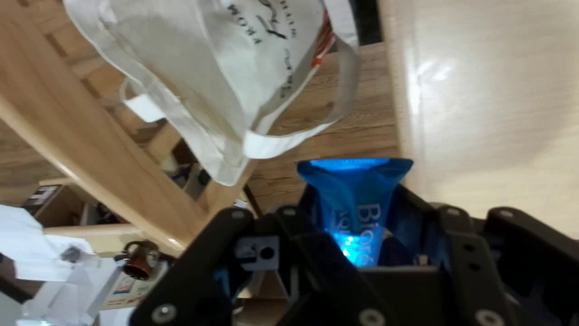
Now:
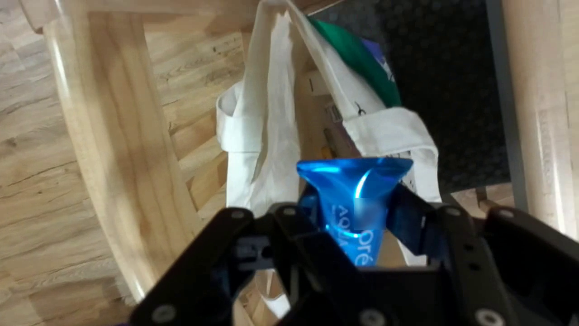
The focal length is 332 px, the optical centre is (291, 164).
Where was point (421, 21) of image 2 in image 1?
out of view
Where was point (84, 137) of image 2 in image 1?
out of view
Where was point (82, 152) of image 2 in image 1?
out of view
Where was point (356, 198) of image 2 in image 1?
moved
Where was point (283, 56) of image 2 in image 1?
out of view
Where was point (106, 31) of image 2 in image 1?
out of view
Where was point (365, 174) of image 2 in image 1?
moved
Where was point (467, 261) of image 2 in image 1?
on the gripper
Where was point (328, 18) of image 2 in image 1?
out of view
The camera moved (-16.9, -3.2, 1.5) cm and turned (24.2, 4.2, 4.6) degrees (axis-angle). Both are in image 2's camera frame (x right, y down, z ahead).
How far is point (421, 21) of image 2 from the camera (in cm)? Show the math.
Match in image 1: out of view, so can't triangulate
Estimated depth ≈ 51.0 cm
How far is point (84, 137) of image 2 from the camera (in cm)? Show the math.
Match in image 1: out of view, so can't triangulate
Estimated depth ≈ 17.7 cm
